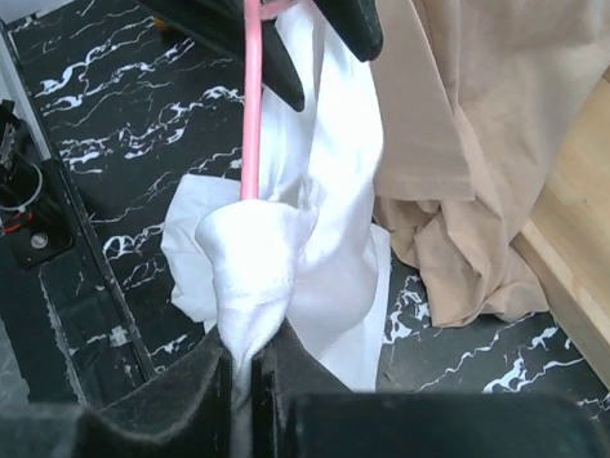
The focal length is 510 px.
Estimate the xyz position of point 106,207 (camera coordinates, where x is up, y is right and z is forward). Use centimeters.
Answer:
(2.6, -23.2, 58.3)

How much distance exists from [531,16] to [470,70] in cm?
5.8

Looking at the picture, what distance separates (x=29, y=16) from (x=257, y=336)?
2.565 feet

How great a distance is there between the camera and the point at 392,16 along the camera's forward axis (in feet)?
0.99

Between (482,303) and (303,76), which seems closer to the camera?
(303,76)

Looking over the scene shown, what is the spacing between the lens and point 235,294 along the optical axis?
0.370 ft

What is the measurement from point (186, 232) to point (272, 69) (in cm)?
40.8

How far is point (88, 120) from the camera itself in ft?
2.07

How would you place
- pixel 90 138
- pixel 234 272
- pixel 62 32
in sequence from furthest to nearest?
pixel 62 32, pixel 90 138, pixel 234 272

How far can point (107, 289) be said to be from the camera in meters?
0.55

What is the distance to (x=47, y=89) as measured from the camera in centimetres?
65.3

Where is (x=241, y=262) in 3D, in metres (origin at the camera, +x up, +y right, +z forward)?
(-0.008, -0.014, 0.115)

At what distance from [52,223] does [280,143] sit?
1.576 ft

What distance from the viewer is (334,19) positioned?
17.1 centimetres

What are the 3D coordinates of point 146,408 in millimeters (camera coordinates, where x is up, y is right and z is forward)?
(-27, -24, 73)

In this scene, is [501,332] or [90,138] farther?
[90,138]

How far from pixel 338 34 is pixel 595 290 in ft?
1.51

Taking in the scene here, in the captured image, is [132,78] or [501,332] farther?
[132,78]

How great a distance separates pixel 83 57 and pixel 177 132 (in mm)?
185

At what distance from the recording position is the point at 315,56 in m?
0.18

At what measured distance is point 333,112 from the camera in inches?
7.31

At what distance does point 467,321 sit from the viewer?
1.649 ft

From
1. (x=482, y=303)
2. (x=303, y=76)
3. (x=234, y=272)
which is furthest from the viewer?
(x=482, y=303)
